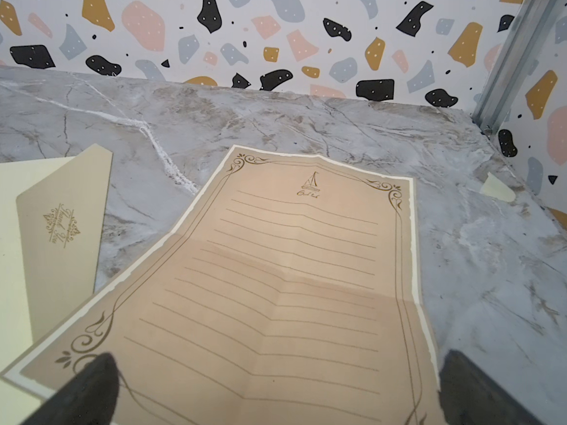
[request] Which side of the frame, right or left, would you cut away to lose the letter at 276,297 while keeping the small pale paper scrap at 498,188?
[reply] left
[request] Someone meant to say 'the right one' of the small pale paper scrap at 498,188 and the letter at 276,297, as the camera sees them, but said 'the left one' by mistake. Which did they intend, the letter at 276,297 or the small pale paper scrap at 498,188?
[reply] the small pale paper scrap
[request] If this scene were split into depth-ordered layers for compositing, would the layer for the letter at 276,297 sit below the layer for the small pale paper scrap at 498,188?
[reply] no
